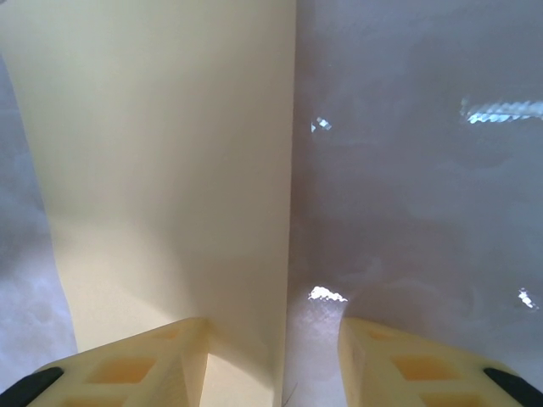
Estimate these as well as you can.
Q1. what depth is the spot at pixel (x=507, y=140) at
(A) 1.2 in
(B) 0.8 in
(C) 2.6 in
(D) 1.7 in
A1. (C)

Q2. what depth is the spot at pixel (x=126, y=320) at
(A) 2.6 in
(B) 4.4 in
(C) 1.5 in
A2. (B)

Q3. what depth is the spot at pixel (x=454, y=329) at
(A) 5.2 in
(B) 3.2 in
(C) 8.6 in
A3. (B)

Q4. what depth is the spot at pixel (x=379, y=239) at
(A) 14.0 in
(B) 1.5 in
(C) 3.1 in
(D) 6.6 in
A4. (C)

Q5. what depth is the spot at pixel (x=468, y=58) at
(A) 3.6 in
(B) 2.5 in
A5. (B)

